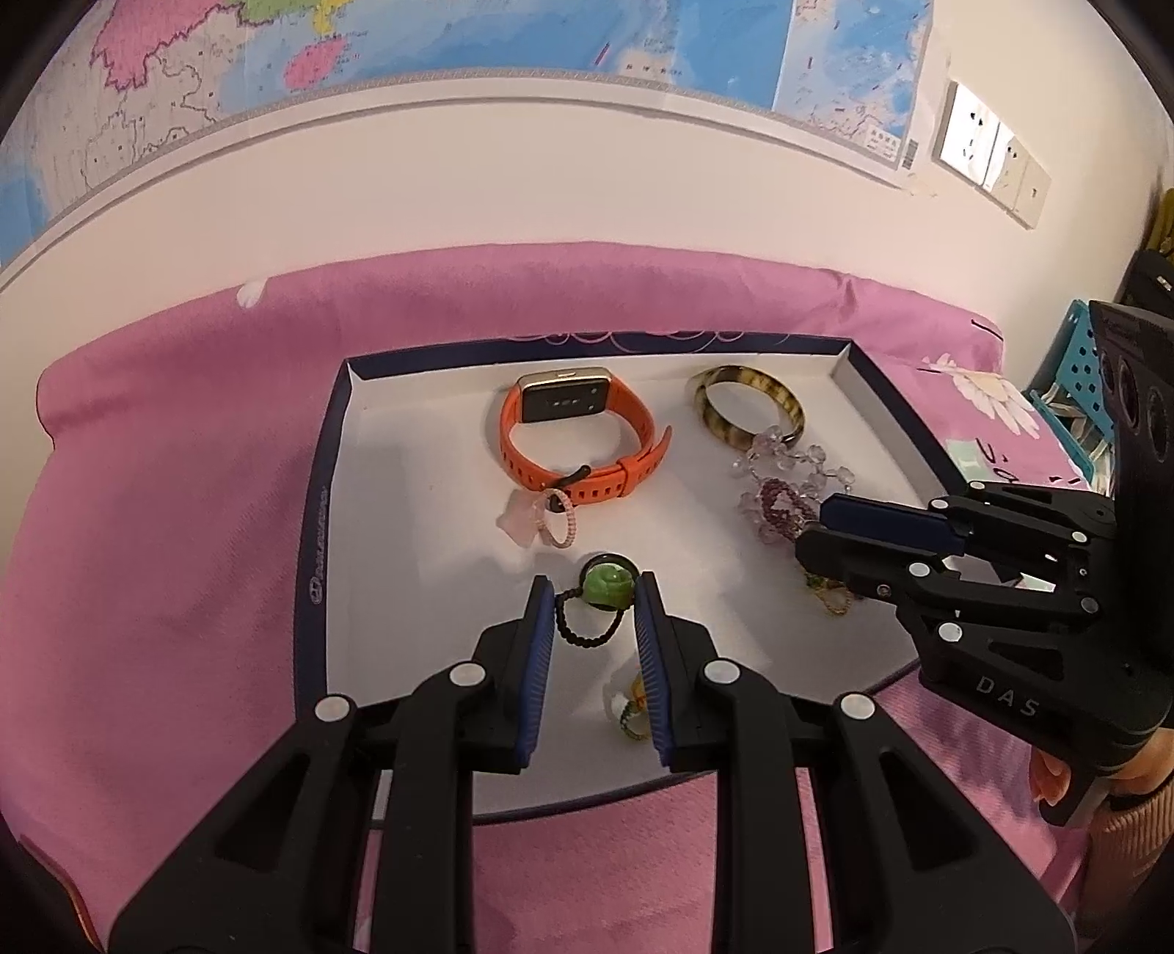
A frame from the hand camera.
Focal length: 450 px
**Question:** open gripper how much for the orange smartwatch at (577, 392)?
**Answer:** 0.067 metres

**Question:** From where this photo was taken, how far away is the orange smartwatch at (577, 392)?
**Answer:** 0.198 metres

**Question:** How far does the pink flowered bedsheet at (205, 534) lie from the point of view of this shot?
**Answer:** 0.147 metres

